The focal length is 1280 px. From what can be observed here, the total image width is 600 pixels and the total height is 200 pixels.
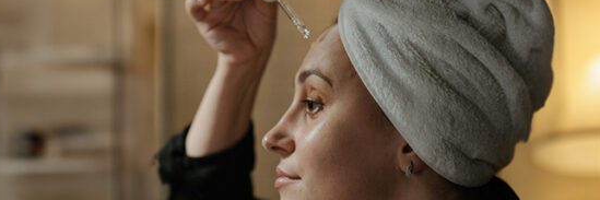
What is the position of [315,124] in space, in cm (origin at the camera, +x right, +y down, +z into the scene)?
(1, 2, 105)

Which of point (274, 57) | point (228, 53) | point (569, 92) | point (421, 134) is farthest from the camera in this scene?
point (569, 92)

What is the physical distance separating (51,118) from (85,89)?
0.18 meters

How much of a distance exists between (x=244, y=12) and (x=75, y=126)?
3.94m

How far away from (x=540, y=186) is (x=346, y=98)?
3695 mm

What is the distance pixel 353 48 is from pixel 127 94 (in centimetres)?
405

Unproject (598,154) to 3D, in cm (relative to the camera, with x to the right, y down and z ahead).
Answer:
(106, 19, 452)

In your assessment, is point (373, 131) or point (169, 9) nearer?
point (373, 131)

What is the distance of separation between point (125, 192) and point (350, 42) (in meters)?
4.04

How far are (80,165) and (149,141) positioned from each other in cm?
38

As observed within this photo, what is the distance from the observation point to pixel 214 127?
1250 mm

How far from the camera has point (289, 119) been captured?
1.07 metres

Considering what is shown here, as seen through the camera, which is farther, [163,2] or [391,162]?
[163,2]

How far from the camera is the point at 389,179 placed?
1.05 m

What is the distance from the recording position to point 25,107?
507 cm

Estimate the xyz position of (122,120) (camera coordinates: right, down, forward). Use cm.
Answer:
(-69, 8, 497)

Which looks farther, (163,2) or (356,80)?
(163,2)

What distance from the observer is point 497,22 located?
978 mm

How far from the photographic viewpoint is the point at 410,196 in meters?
1.06

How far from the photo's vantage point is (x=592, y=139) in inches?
176

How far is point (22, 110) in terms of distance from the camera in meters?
5.07

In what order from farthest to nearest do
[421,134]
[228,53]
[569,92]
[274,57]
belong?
[569,92]
[274,57]
[228,53]
[421,134]

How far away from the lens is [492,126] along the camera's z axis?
101cm
